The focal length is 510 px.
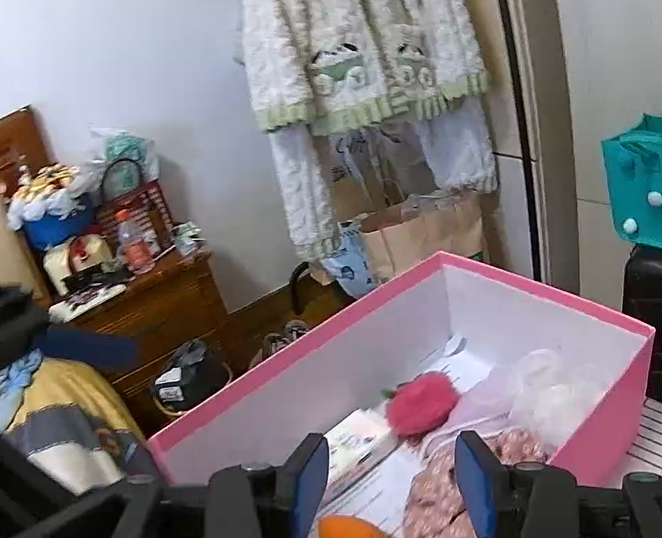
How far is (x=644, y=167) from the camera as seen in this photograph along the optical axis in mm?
738

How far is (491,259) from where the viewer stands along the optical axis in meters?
1.575

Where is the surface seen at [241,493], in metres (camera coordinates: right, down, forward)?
(-0.017, 0.040, 0.087)

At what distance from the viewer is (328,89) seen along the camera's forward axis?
43.33 inches

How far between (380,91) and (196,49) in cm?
74.0

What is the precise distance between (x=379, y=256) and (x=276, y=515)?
1.261 metres

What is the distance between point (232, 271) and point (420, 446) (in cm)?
146.8

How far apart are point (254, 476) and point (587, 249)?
120.2 cm

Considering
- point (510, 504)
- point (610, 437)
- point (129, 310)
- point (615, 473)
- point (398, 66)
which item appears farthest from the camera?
point (129, 310)

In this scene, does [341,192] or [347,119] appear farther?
[341,192]

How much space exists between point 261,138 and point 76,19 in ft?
2.471

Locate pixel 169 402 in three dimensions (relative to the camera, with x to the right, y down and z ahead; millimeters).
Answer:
(-416, 328, 1247)

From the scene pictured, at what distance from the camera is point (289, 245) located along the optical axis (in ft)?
6.194

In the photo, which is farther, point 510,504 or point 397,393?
point 397,393

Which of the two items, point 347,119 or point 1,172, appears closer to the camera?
point 347,119

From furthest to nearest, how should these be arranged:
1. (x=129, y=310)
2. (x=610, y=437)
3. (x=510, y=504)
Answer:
(x=129, y=310)
(x=610, y=437)
(x=510, y=504)

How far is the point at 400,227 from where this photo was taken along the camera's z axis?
1.298 metres

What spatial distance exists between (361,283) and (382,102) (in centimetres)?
60.4

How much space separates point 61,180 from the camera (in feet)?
4.198

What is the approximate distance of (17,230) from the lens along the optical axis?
4.173 ft

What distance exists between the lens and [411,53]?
1148 mm

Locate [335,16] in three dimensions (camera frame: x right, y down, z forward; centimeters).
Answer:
(-0.3, -55.2, 104.1)

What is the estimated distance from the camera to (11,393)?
107.4 centimetres
